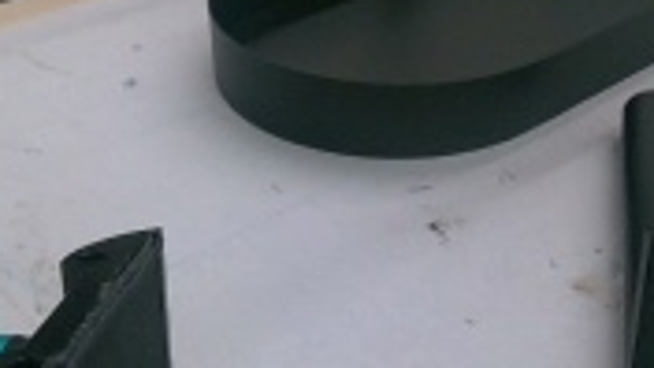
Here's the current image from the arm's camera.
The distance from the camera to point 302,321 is 230 mm.
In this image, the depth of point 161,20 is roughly 402 mm.
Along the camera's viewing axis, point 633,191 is 258 mm out.
